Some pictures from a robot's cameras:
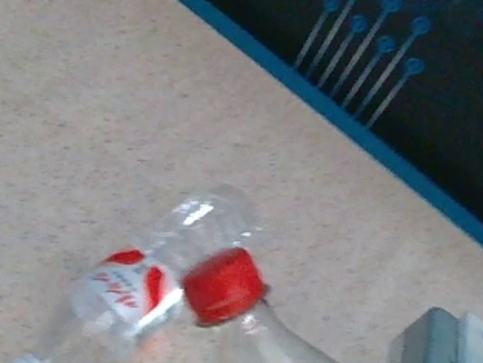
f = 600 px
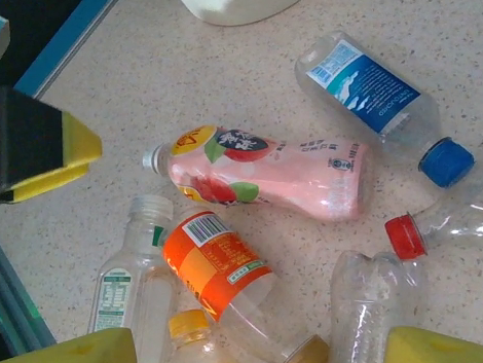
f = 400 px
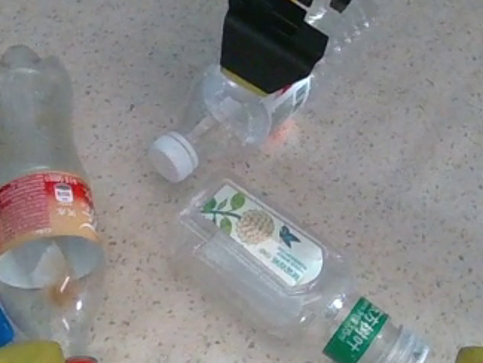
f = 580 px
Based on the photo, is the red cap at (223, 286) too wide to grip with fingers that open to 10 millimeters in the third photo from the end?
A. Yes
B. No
A.
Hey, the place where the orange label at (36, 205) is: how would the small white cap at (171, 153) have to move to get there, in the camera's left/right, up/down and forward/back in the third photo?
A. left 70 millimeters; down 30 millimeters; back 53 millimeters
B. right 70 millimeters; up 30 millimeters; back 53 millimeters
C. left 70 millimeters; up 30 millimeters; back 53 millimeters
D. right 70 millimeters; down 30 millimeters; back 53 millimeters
A.
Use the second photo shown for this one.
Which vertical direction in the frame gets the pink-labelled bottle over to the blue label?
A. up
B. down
A.
